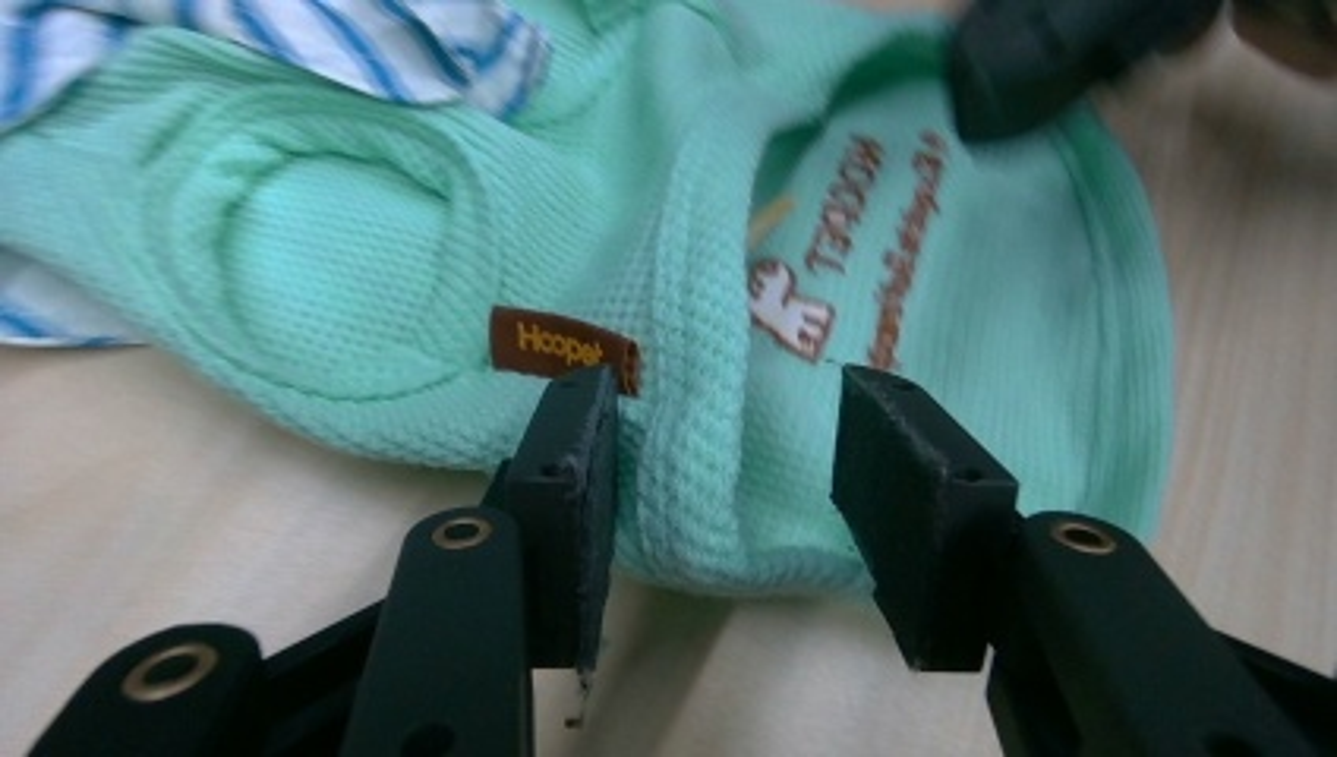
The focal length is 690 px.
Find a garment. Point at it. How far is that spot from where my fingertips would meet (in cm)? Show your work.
Where the fingertips would meet: pixel (730, 417), depth ≈ 11.2 cm
Garment: pixel (711, 458), depth ≈ 9.3 cm
Ahead = object depth - fingertip depth = 9.3 - 11.2 = -1.9 cm
Right of the fingertips ≈ -0.4 cm
Down from the fingertips ≈ 0.4 cm
Total distance = sqrt(ahead^2 + right^2 + down^2) = sqrt((-1.9)^2 + (-0.4)^2 + 0.4^2) = 2.0 cm
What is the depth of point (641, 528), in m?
0.09
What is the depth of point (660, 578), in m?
0.10
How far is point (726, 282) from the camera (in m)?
0.10
